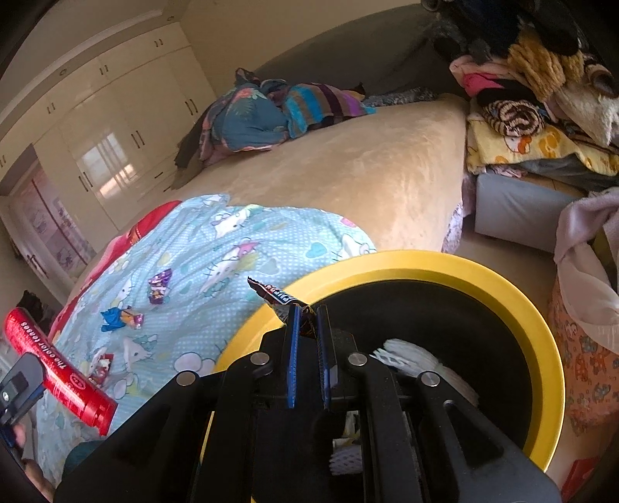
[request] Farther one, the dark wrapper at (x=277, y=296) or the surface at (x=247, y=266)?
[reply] The surface at (x=247, y=266) is deeper.
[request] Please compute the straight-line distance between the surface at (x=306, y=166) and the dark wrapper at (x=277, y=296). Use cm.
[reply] They're about 52.8 centimetres apart.
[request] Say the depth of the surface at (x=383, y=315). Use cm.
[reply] 22.4 centimetres.
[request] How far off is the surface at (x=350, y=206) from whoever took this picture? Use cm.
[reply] Its depth is about 37.9 centimetres.
